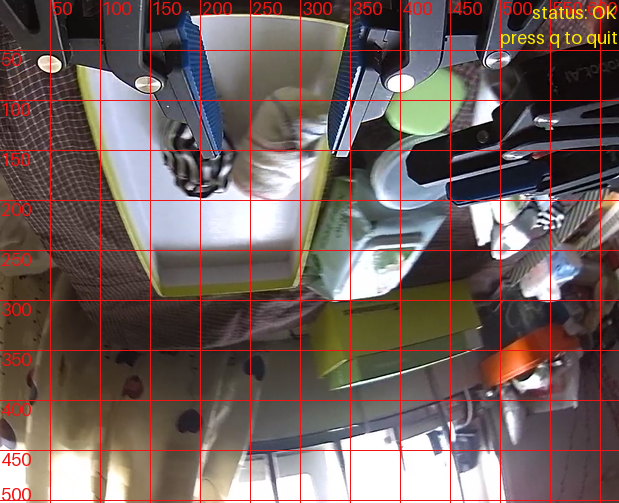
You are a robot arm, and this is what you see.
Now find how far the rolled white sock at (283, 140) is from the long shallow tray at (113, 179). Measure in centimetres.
Approx. 12.4 cm.
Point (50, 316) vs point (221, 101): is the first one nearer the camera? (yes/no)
No.
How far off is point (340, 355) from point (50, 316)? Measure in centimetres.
Approx. 52.5 cm.
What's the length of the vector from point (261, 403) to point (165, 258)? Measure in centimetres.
Approx. 39.4 cm.
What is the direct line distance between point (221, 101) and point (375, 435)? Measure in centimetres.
Approx. 70.2 cm.
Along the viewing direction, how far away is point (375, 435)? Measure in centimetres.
Approx. 64.6 cm.
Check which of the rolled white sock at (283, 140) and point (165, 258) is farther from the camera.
Point (165, 258).
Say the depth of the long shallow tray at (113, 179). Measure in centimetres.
Approx. 20.4 cm.
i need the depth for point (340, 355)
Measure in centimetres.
Approx. 47.2 cm.
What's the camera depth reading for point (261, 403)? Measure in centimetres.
Approx. 59.9 cm.
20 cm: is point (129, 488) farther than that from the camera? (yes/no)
Yes.
